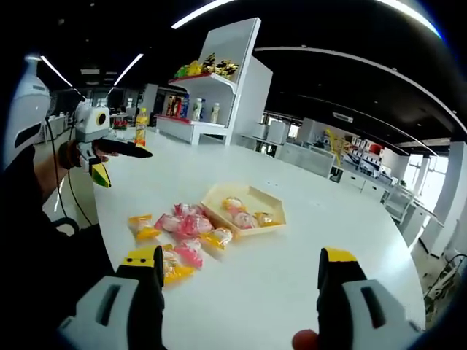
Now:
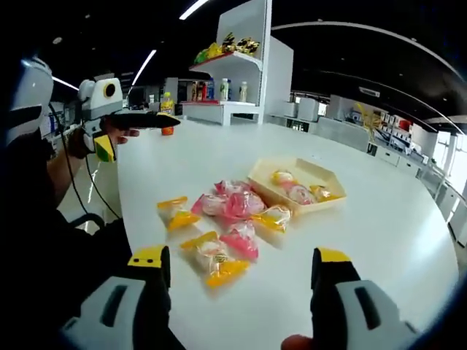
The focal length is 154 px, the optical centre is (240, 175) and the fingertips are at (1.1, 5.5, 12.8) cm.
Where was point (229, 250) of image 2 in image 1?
[180, 259]
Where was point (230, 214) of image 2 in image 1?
[183, 232]
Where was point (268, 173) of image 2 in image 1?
[221, 198]
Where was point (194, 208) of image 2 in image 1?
[156, 225]
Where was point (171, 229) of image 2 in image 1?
[138, 239]
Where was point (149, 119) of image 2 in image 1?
[129, 149]
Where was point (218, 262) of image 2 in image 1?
[171, 266]
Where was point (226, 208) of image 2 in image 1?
[180, 227]
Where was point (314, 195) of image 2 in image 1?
[257, 220]
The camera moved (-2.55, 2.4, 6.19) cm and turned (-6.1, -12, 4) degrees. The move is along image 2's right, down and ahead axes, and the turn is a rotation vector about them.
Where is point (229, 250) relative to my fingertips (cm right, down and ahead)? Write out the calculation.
Same point in image 1: (180, 259)
Lens distortion: too large to triangulate
Estimated depth ≈ 17.2 cm
Right of the camera ≈ -1.3 cm
Down from the camera ≈ 9.2 cm
From the fingertips = (right, down, depth) - fingertips = (-1.3, 9.2, 17.2) - (1.1, 5.5, 12.8) = (-2.4, 3.7, 4.4) cm
Between the fingers? no
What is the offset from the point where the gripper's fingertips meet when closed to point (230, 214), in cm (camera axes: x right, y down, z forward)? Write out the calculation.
Same point in image 1: (183, 232)
Lens distortion: small
Corrected for the turn = (183, 232) rotated by (6.1, 12, -4) degrees = (222, 214)
Parallax in x = 222 - 230 = -8 px, too small to triangulate
Estimated depth ≈ 20.3 cm
Right of the camera ≈ -1.2 cm
Down from the camera ≈ 5.3 cm
From the fingertips = (right, down, depth) - fingertips = (-1.2, 5.3, 20.3) - (1.1, 5.5, 12.8) = (-2.3, -0.2, 7.5) cm
Between the fingers? no
